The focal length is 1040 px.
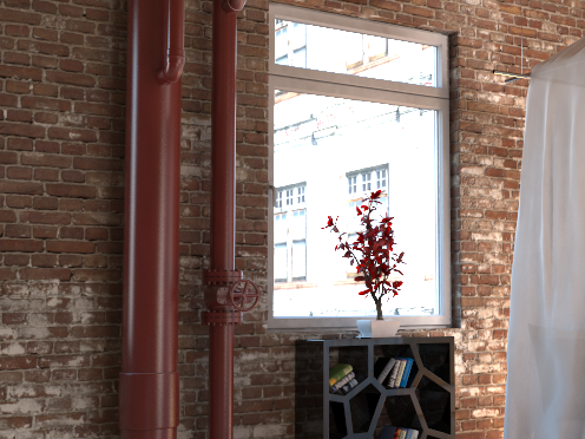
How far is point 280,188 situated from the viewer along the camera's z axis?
5.72m

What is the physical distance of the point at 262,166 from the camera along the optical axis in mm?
5573

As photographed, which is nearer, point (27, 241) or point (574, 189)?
point (574, 189)

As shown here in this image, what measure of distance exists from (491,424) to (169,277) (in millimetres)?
2362

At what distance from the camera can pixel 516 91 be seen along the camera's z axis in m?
6.49

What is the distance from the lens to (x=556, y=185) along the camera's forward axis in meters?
4.54

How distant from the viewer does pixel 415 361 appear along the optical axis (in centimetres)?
560

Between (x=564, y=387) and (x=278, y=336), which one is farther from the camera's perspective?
(x=278, y=336)

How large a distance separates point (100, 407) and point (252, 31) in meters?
2.08

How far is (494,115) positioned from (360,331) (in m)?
1.72

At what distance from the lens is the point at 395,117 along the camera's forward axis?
20.1 ft

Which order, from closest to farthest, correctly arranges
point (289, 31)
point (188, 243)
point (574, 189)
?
point (574, 189) → point (188, 243) → point (289, 31)

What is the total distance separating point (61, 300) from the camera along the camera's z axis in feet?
16.5

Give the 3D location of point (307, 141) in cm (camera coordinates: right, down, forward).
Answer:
(9, -44, 583)

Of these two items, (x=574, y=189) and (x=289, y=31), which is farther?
(x=289, y=31)

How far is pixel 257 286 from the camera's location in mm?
5506

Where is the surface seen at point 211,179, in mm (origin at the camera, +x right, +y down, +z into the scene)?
(-391, -195, 5220)

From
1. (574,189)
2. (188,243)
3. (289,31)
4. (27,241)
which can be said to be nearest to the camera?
(574,189)

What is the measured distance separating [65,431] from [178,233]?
3.42 feet

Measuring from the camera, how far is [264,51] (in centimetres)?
564

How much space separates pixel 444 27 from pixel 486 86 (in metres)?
0.46

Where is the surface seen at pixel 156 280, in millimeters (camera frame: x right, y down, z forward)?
(-617, 280, 4915)

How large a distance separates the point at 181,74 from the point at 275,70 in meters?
0.78
